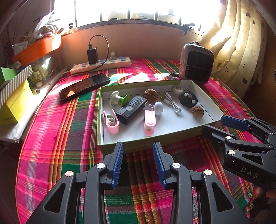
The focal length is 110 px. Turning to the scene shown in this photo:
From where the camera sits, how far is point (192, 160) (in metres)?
0.146

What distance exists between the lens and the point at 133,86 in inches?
9.65

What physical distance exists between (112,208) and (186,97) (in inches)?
10.18

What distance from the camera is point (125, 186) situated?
119 millimetres

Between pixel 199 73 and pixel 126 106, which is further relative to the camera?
pixel 199 73

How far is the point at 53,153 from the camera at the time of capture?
5.56 inches

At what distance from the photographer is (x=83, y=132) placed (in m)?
0.181

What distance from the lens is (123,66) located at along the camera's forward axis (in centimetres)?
40.4

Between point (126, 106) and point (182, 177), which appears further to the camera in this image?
point (126, 106)

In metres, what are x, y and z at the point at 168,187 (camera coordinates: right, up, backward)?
(0.021, -0.053, -0.060)

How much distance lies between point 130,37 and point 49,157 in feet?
1.892

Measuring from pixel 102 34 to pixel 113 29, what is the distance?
2.48 inches

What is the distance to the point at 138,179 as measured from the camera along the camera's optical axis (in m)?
0.127

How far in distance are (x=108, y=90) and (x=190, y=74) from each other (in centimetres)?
25.4

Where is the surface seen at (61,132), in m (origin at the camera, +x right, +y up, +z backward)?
(-0.157, -0.040, -0.176)

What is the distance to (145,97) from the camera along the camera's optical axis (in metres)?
0.228
